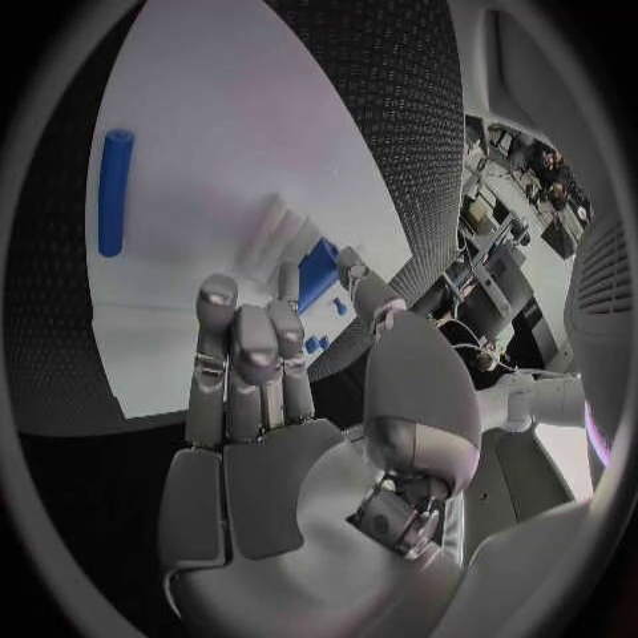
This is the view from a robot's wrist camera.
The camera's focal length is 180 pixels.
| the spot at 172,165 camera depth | 6.0 centimeters. |
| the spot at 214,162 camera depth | 7.2 centimeters. |
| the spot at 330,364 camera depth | 57.0 centimeters. |
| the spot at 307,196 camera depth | 11.8 centimeters. |
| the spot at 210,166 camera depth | 7.3 centimeters. |
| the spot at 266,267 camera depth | 14.3 centimeters. |
